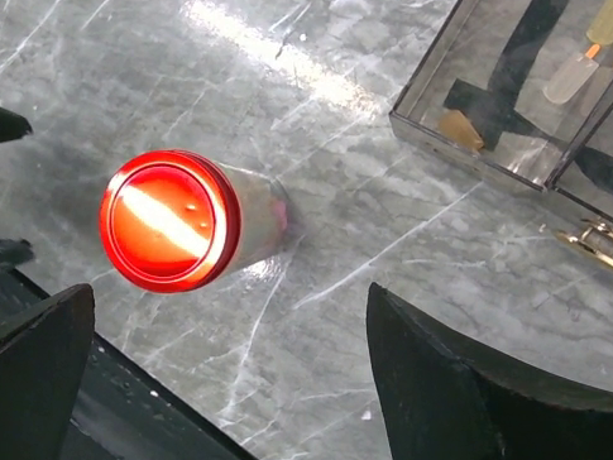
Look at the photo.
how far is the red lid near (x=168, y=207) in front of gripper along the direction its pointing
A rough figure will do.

6 centimeters.

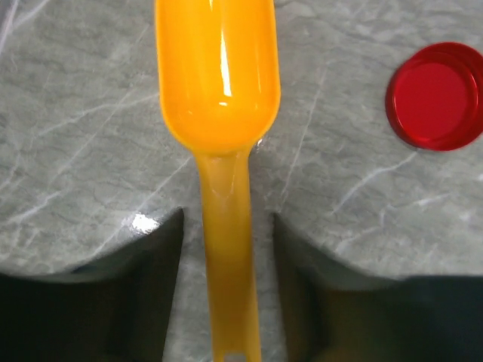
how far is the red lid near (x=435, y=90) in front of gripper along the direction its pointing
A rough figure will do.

8 centimeters.

